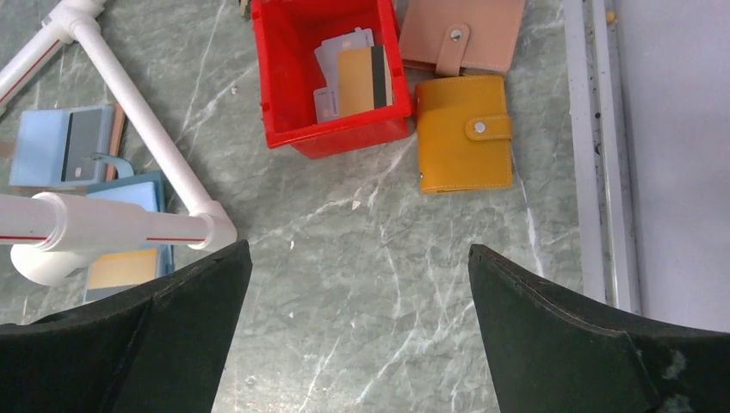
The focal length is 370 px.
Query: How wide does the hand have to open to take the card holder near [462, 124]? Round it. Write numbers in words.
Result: eight centimetres
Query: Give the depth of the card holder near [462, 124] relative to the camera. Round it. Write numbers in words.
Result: thirty-three centimetres
